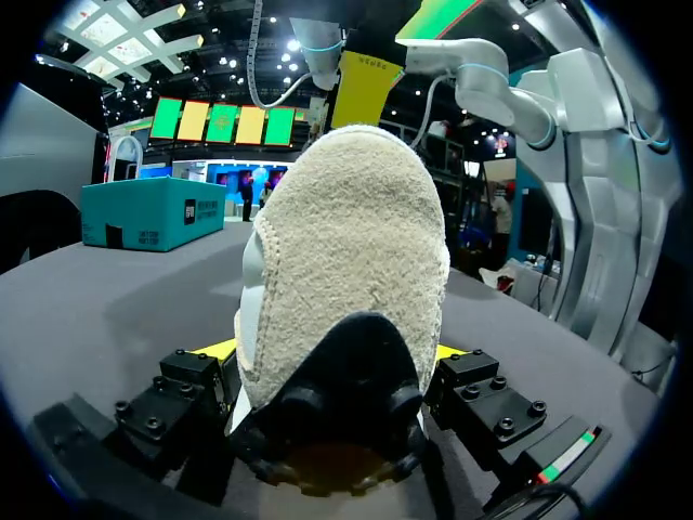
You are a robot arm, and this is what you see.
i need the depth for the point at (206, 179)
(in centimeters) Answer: 436.8 centimeters.
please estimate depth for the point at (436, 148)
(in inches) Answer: 91.1 inches.
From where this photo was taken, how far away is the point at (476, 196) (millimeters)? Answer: 2906 millimeters.
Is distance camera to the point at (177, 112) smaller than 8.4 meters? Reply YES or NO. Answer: YES.
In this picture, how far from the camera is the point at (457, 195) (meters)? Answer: 2.440 meters.
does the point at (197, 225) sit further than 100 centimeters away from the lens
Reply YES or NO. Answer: NO.
